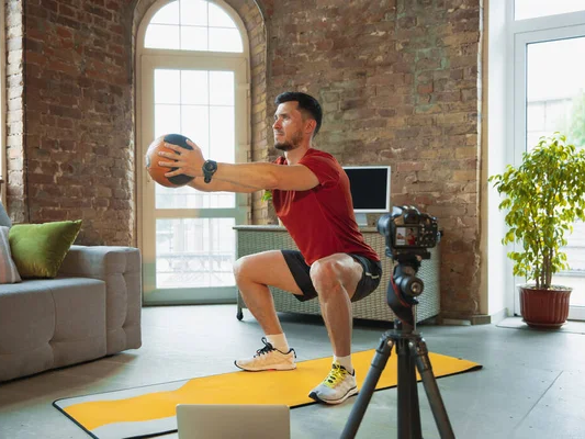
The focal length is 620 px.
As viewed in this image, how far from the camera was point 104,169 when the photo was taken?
4.70 m

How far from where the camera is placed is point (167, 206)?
5053mm

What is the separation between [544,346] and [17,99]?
12.3 ft

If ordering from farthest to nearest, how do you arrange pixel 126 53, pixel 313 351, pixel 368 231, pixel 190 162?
1. pixel 126 53
2. pixel 368 231
3. pixel 313 351
4. pixel 190 162

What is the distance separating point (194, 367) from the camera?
9.75ft

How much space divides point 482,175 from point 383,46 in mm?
1182

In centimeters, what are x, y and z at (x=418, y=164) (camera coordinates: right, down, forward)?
(90, -40, 439)

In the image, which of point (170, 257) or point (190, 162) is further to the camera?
point (170, 257)

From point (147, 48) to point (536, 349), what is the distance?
12.0ft

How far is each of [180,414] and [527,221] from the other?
3.08 metres

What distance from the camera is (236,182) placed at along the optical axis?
6.55 ft

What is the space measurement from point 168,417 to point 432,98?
301cm

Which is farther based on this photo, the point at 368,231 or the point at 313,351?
the point at 368,231

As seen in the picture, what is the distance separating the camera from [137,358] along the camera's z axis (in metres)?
3.16

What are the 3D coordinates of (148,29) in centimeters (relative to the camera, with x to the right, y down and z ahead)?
(-117, -155, 501)

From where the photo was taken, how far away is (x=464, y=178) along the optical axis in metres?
4.22

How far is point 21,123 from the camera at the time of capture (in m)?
4.21

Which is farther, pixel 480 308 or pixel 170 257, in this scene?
pixel 170 257

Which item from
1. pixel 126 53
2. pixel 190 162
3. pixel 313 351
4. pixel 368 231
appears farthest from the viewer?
pixel 126 53

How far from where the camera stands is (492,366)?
9.89 ft

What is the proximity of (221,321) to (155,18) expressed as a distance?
8.29 feet

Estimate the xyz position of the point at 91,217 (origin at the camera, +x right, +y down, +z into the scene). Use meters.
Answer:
(-1.50, -0.01, 4.62)

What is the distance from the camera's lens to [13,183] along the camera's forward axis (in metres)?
4.27
